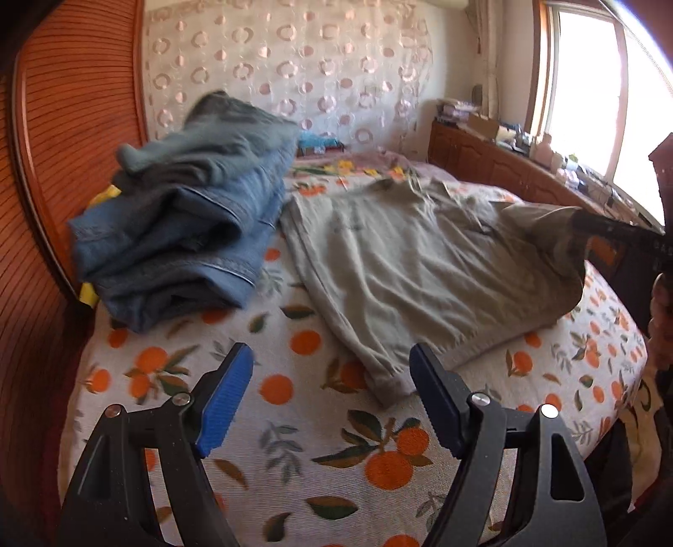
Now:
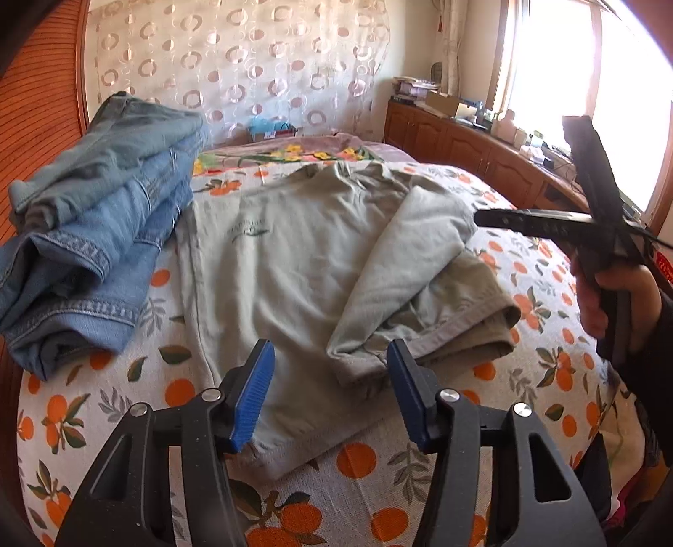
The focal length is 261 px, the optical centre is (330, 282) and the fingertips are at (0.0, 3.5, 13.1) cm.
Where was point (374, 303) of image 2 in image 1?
[461, 285]
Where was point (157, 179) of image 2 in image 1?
[274, 170]
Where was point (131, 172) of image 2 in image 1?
[260, 159]
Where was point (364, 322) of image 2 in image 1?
[456, 296]
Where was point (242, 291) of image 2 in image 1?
[356, 266]
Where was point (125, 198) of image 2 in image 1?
[257, 179]
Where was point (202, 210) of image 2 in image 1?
[303, 204]
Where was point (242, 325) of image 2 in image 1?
[364, 288]
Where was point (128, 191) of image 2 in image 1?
[258, 173]
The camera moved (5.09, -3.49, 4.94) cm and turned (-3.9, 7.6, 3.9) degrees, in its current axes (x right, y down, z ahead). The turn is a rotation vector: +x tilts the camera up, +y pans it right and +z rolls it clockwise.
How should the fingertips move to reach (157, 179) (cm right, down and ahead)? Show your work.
Same point in image 1: (274, 170)
Lens distortion: too large to triangulate
Depth: about 16.9 cm
Right of the camera: about -14.3 cm
Down from the camera: about -8.5 cm
From the fingertips = (right, down, depth) - fingertips = (-14.3, -8.5, 16.9) - (0.0, 3.5, 13.1) = (-14.3, -12.0, 3.8) cm
Between the fingers? no
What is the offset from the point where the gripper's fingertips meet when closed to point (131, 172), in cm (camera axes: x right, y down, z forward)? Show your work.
Same point in image 1: (260, 159)
Lens distortion: too large to triangulate
Depth: about 13.6 cm
Right of the camera: about -14.5 cm
Down from the camera: about -8.0 cm
From the fingertips = (right, down, depth) - fingertips = (-14.5, -8.0, 13.6) - (0.0, 3.5, 13.1) = (-14.5, -11.5, 0.5) cm
Between the fingers? no
